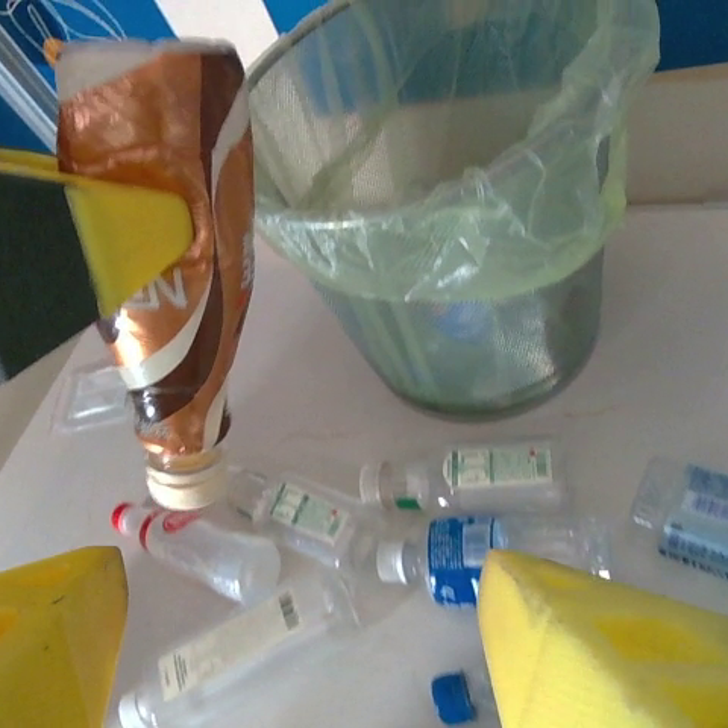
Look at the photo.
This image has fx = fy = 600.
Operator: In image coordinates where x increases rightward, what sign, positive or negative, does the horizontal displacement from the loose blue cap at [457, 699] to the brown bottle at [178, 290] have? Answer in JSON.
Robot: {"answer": "negative"}
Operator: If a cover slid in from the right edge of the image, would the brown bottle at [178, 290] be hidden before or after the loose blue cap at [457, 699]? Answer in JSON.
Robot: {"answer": "after"}
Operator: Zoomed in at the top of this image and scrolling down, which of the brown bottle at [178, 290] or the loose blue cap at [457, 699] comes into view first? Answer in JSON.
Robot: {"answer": "the brown bottle"}
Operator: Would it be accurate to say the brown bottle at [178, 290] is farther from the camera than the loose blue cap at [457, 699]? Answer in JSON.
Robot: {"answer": "no"}
